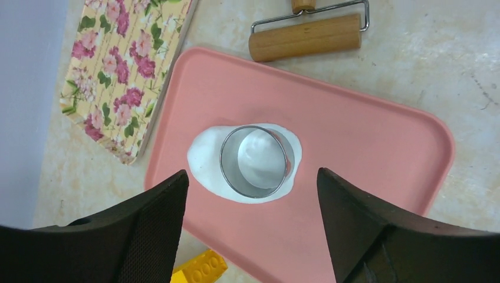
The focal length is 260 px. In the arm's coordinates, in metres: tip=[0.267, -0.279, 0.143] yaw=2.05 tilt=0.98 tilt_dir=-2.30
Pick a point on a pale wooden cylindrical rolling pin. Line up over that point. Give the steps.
Pale wooden cylindrical rolling pin: pixel (332, 35)
Where the gripper would land: (312, 162)
Offset right in the picture ≈ 0.027 m
Offset up in the picture ≈ 0.115 m
Picture right, in the arm's axes = (cos(yaw), sin(yaw)) = (cos(2.05), sin(2.05)) = (-0.461, 0.887)
Picture up, in the arm's axes = (-sin(yaw), cos(yaw)) = (-0.887, -0.461)
Move = offset right × picture right + offset up × picture up = 0.027 × (-0.461, 0.887) + 0.115 × (-0.887, -0.461) = (-0.114, -0.029) m
Goal = tip + move = (0.267, -0.279) + (-0.114, -0.029) = (0.153, -0.308) m
Length of the move = √((-0.114)² + (-0.029)²) = 0.118 m
Lined up before moving (within 0.02 m)? 0.118 ≥ 0.02, so no
